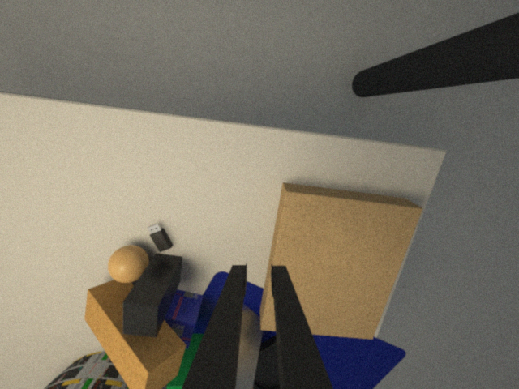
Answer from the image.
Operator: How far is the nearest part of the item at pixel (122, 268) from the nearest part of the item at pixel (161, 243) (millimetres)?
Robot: 14 mm
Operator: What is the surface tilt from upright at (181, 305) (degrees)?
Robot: 0 deg
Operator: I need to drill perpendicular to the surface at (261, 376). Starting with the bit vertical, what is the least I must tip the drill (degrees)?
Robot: 1 deg
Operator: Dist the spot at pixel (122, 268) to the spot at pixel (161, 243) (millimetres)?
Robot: 48 mm
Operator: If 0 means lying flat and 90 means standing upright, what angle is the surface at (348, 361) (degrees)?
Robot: 0 deg
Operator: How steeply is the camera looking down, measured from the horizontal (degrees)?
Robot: 71 deg
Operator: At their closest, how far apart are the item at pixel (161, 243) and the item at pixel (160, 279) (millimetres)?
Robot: 7 mm
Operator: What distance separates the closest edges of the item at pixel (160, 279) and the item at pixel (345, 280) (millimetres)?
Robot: 110 mm
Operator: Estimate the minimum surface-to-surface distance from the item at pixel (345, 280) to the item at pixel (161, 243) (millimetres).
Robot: 122 mm
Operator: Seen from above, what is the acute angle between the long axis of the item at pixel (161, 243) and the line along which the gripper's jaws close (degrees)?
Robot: 69 deg
